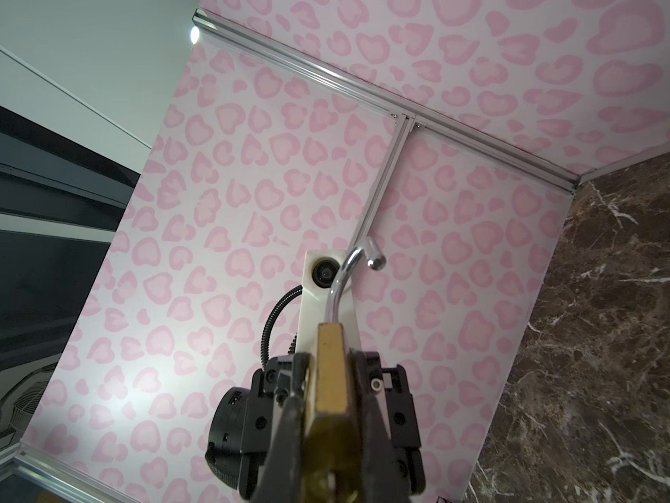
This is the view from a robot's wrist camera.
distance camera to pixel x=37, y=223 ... 150.0 cm
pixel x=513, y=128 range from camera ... 60.3 cm
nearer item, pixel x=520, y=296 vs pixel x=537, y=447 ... Pixel x=537, y=447
